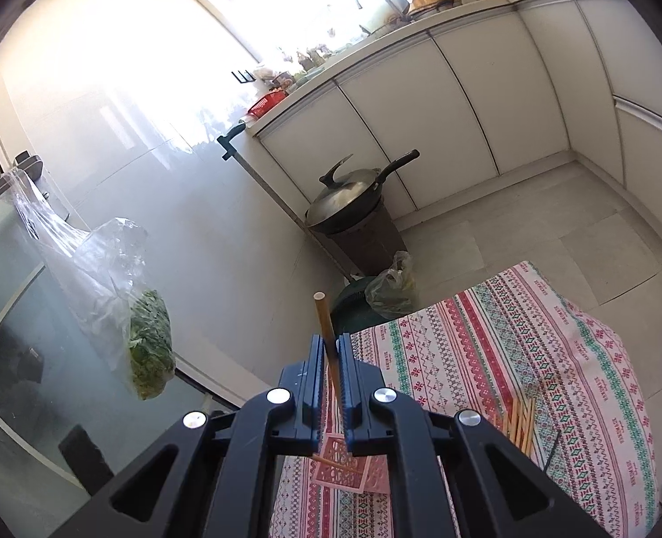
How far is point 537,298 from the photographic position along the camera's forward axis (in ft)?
1.16

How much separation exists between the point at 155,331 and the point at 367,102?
3.146 ft

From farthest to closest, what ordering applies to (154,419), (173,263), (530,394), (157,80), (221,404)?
(157,80)
(173,263)
(221,404)
(154,419)
(530,394)

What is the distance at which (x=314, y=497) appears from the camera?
0.34 meters

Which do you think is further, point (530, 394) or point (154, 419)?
point (154, 419)

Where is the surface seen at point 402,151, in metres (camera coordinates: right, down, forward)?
(0.276, -0.458, 0.956)

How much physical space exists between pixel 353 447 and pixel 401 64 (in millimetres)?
1047

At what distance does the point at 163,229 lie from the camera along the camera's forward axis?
1.806ft

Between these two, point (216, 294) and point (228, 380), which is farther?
point (216, 294)

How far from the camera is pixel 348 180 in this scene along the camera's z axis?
88.9 cm

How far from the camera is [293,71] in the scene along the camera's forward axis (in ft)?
4.11

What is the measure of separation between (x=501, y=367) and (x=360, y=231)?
0.66 m

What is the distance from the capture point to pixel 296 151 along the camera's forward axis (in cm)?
102.8

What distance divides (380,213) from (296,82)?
3.276 feet

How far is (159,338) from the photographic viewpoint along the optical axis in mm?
284

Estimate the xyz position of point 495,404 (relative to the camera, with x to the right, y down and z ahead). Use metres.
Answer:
(0.232, 0.189, 0.293)

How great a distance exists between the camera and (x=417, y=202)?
109.6 centimetres

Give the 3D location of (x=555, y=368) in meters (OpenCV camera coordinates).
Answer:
(0.311, 0.134, 0.259)

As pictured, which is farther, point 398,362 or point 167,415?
point 398,362

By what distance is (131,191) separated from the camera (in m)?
0.49

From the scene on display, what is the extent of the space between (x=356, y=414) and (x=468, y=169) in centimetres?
112.7

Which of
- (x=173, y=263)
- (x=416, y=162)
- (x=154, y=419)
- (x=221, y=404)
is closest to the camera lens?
(x=154, y=419)

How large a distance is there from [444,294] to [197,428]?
884 mm
